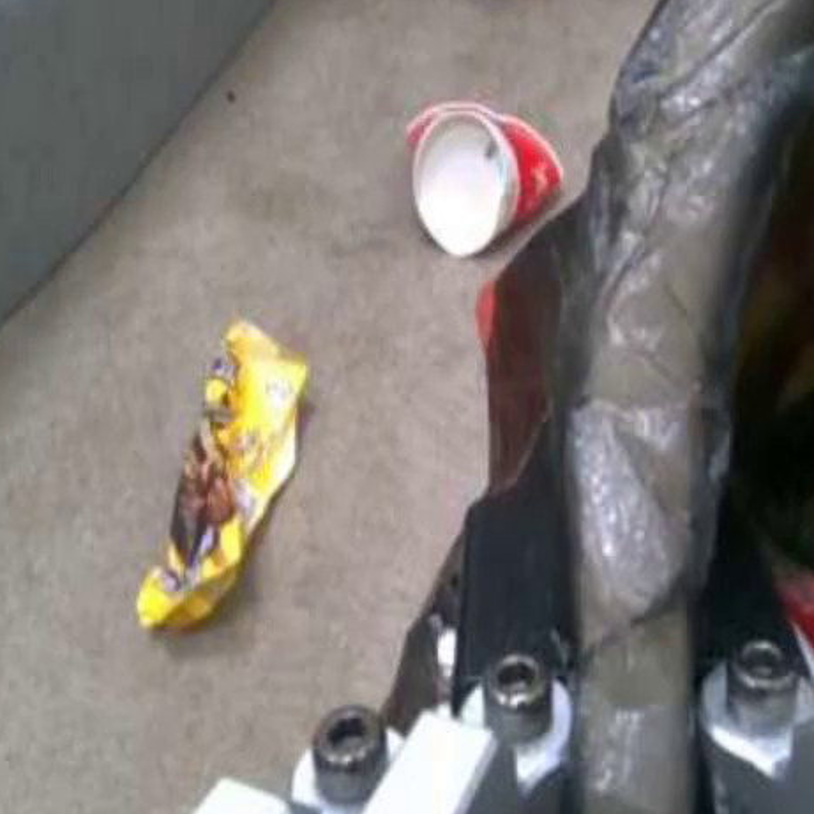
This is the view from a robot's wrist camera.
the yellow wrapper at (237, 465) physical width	59 mm
